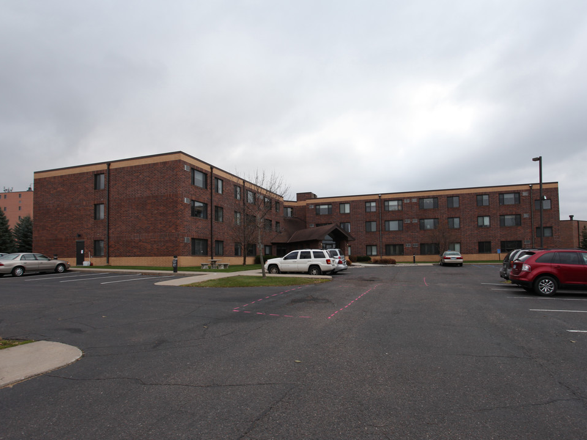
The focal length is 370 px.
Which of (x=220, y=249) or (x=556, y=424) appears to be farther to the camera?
(x=220, y=249)

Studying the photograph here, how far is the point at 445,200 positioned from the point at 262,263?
119ft

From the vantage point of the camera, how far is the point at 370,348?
6.23 metres

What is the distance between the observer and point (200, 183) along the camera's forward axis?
105 feet

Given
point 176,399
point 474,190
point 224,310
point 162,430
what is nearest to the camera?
point 162,430

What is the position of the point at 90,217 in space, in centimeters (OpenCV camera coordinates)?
(-1698, -17, 3166)

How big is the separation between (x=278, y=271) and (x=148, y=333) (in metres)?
16.1

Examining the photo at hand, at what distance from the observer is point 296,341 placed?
6714mm

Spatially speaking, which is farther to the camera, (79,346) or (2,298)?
(2,298)

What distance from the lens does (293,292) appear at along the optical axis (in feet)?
45.8

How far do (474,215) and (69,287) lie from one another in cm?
4522

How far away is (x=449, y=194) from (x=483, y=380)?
156 ft

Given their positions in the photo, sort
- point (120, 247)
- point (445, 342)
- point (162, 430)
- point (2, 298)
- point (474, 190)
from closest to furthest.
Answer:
point (162, 430) → point (445, 342) → point (2, 298) → point (120, 247) → point (474, 190)

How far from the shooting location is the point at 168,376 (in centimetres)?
499

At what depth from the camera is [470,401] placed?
4036 millimetres

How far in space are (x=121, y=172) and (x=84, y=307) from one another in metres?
22.7

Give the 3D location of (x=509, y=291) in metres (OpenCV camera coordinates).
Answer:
(8.43, 2.78, 14.47)

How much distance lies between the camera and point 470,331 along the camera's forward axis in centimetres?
739

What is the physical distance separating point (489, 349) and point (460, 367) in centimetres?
129

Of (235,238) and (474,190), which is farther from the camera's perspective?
(474,190)

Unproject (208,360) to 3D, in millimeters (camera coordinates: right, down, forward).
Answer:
(-1271, 2121, 5649)

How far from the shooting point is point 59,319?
29.6 feet

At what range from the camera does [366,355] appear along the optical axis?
5.77m
